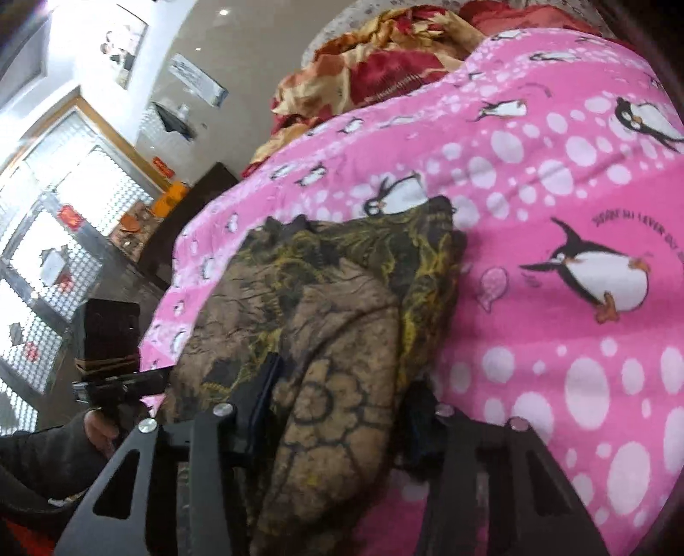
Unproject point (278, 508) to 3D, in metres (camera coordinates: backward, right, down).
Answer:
(-0.066, -0.018, 0.075)

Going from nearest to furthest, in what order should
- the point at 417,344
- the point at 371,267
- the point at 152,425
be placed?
the point at 152,425
the point at 417,344
the point at 371,267

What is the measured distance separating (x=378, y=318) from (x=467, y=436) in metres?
0.06

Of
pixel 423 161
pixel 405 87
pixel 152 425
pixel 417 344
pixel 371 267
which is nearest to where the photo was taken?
pixel 152 425

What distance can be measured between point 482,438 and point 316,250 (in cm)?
13.6

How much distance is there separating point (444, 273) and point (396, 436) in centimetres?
7.0

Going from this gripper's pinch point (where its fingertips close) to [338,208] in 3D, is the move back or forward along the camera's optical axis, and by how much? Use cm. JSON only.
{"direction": "forward", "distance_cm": 6.8}

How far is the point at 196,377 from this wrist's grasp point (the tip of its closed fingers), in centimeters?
9.7

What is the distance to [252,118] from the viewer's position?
127.2cm

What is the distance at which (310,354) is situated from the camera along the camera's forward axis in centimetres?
9.8

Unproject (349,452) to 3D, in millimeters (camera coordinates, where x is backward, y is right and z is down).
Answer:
(-71, 6, 51)

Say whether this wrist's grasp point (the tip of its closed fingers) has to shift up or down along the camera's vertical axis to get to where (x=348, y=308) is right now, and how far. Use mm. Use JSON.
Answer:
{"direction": "up", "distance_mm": 30}

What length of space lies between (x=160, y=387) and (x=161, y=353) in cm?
29.8

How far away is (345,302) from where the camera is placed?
0.361 feet

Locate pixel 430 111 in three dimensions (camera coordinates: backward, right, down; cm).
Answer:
(-19.8, 9.7, -17.7)

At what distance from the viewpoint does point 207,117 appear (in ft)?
4.37

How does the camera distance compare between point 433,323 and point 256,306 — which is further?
point 256,306

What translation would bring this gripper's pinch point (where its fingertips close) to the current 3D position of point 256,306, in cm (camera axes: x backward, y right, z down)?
(-4.2, -5.1, -2.7)

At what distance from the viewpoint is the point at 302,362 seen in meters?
0.10

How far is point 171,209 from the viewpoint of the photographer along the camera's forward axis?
148.3cm

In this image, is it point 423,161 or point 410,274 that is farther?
point 423,161

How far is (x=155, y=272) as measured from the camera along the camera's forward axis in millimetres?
1923

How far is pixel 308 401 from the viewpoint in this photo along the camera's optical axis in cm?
8.6

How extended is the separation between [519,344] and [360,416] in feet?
0.21

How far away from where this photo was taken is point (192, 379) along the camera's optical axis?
0.15m

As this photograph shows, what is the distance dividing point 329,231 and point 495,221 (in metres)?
0.10
